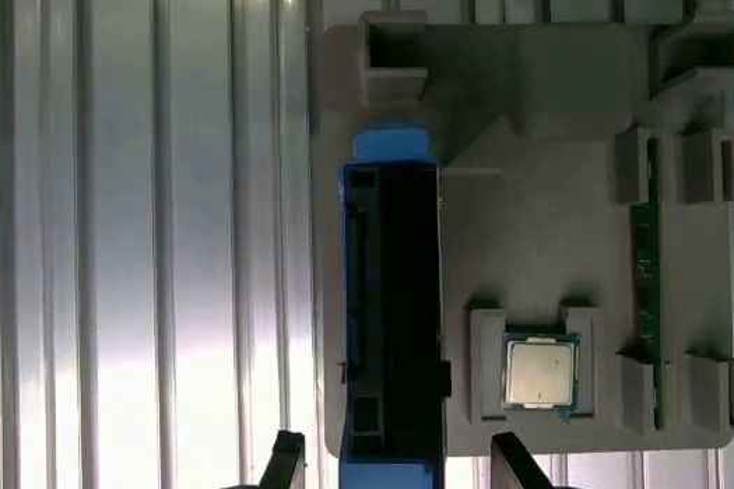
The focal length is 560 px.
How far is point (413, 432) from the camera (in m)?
0.126
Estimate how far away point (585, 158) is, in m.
0.280
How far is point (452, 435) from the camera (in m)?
0.274
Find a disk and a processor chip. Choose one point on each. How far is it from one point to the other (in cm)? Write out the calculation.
Disk: at (392, 294), depth ≈ 12.7 cm
Processor chip: at (540, 373), depth ≈ 26.4 cm
Difference across the image ≈ 9.4 cm
Depth difference = 26.4 - 12.7 = 13.7 cm
Distance = √(difference across the image² + depth difference²) = √(9.4² + 13.7²) = 16.6 cm
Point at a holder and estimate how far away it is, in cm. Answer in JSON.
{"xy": [537, 224], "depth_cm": 27.9}
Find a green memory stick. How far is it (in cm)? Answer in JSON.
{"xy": [645, 280], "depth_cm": 26.5}
